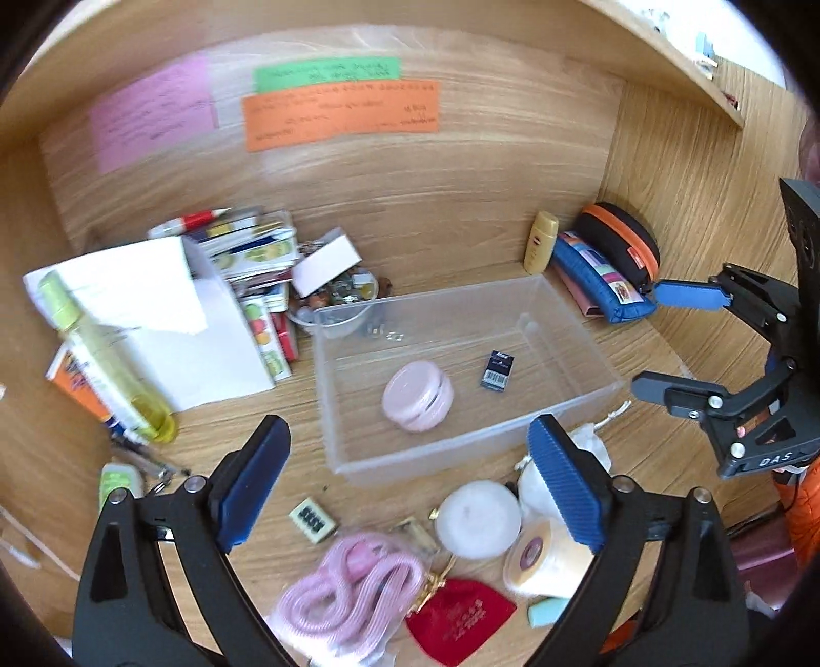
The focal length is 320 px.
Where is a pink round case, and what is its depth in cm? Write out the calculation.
Pixel: (417, 395)
Endpoints: (399, 425), (439, 367)
Size in pixels = sqrt((439 - 399)^2 + (425 - 367)^2) = 70 px
Actual size ≈ 6.0 cm
Depth = focal length * actual size / size in pixels = 320 * 6.0 / 70 = 27.4 cm
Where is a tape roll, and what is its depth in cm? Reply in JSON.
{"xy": [543, 559], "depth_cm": 15.4}
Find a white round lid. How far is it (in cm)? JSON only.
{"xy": [479, 518], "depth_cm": 20.3}
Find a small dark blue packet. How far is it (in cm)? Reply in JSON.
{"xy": [496, 370], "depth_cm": 32.6}
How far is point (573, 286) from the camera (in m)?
0.429
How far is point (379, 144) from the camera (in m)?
0.300
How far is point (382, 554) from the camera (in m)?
0.181
